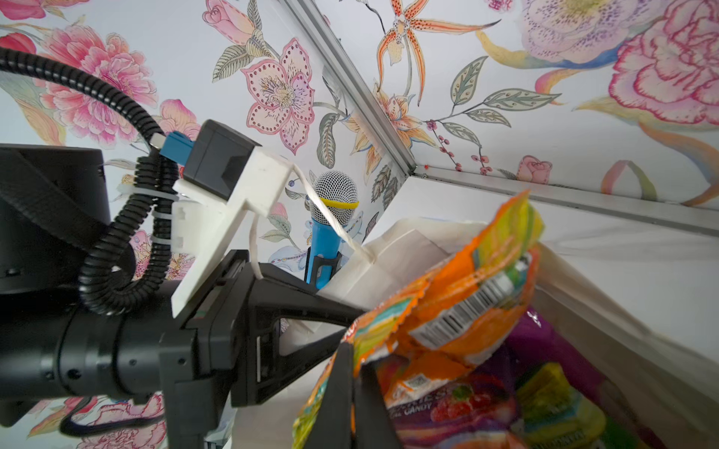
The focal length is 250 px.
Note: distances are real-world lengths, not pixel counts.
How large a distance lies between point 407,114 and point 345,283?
0.418m

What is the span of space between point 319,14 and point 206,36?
18.5 cm

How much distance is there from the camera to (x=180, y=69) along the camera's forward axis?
14.65 inches

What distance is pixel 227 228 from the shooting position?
13.0 cm

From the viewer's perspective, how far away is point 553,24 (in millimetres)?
248

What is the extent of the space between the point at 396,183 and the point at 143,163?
575 mm

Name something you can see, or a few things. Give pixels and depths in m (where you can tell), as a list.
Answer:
- green packet (553, 391): 0.152 m
- purple packet (448, 408)

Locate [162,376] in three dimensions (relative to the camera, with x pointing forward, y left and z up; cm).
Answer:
(10.4, 7.8, -6.4)

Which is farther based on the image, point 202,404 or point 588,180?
point 588,180

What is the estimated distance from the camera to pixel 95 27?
31.8 cm

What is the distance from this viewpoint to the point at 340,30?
0.433 meters

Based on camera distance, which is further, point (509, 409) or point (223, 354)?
point (509, 409)

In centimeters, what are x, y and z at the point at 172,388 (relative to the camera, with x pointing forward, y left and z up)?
(10.6, 7.5, -7.0)

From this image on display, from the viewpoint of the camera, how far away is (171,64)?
36.6 cm

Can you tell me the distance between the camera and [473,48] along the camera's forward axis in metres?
0.316

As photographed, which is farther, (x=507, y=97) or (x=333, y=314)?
(x=507, y=97)

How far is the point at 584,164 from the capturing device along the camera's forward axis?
33.8 centimetres

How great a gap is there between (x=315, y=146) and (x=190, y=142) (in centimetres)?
39.2
